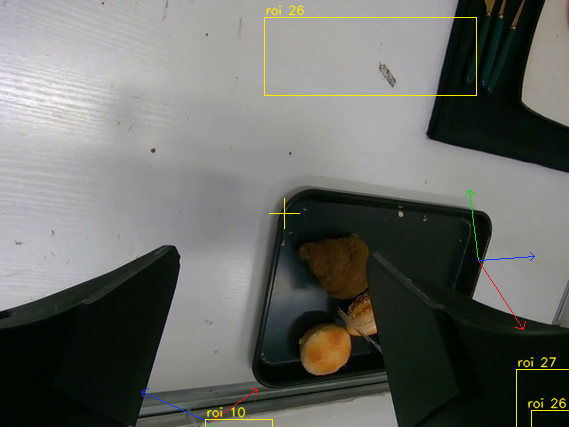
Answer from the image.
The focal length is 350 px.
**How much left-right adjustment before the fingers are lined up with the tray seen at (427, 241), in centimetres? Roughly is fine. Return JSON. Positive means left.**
{"left_cm": -20}

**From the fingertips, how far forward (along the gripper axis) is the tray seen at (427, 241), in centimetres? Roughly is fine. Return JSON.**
{"estimate_cm": 20}

